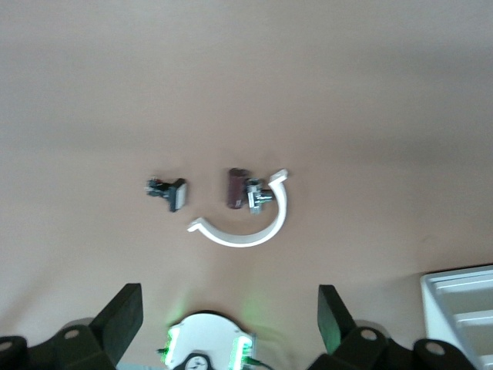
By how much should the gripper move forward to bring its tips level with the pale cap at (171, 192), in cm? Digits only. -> 31.7
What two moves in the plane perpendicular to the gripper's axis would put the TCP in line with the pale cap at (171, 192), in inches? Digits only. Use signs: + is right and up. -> -4.5, 1.1
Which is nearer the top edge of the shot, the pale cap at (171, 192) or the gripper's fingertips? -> the pale cap at (171, 192)
